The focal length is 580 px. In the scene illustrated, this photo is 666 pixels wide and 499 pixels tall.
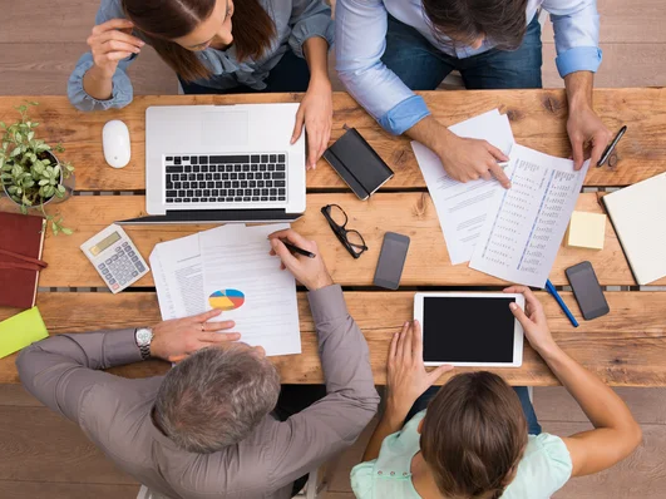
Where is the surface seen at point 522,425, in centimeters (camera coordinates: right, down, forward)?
(38, 35, 118)

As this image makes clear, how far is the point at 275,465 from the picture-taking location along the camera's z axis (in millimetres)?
1311

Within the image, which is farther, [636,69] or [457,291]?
[636,69]

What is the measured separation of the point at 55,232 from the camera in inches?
58.4

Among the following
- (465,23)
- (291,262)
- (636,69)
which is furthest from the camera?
(636,69)

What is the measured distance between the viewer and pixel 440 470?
3.86 feet

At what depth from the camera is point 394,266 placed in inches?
56.5

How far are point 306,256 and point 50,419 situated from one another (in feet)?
4.86

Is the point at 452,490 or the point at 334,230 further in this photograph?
the point at 334,230

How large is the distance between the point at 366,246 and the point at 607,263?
0.58 meters

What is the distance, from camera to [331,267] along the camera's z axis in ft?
4.76

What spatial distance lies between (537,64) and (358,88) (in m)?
0.62

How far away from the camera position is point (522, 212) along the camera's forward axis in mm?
1434

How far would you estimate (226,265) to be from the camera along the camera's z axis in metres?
1.46

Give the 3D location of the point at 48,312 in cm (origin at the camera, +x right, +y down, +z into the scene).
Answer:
(-73, 16, 149)

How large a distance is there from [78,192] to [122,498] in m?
1.33

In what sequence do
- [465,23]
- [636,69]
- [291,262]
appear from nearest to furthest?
1. [465,23]
2. [291,262]
3. [636,69]

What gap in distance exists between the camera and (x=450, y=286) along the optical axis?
1.45 meters

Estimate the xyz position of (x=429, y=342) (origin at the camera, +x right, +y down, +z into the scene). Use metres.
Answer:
(0.23, 0.23, 1.42)

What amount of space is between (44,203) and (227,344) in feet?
1.88

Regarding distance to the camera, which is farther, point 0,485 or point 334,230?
point 0,485

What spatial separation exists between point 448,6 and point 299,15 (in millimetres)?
629

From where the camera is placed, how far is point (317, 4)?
63.2 inches
